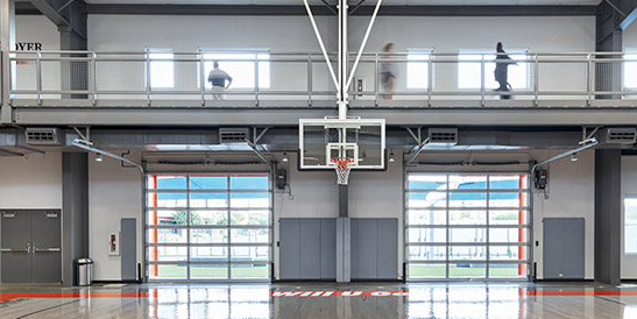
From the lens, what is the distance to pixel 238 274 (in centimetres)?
1565

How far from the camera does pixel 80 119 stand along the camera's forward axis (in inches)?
458

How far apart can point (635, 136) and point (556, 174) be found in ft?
11.7

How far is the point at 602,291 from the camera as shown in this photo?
1270cm

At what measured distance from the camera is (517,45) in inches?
578

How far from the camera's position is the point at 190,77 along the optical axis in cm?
1344

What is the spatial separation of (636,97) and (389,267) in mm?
7828

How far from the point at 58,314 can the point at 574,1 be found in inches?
582

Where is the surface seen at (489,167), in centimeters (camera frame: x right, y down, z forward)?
(511, 23, 1528)

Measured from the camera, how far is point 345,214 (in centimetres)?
1498

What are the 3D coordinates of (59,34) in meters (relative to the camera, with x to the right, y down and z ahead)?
(-7.10, -3.46, 14.78)

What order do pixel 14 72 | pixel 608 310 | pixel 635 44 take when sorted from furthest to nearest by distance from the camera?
pixel 635 44
pixel 14 72
pixel 608 310

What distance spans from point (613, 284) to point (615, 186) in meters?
2.67

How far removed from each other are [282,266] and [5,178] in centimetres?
835

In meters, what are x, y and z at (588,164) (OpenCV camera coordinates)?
(8.00, 0.16, 15.02)

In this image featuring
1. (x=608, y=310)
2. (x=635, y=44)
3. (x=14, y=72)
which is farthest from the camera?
(x=635, y=44)

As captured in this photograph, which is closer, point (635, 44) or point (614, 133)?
point (614, 133)

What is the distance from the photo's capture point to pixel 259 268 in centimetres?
1561

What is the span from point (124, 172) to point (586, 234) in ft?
44.8

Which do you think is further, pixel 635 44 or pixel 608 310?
pixel 635 44

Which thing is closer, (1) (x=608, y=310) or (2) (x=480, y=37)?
(1) (x=608, y=310)

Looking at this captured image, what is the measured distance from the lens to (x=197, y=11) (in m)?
15.0

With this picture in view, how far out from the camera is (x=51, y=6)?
1332 centimetres
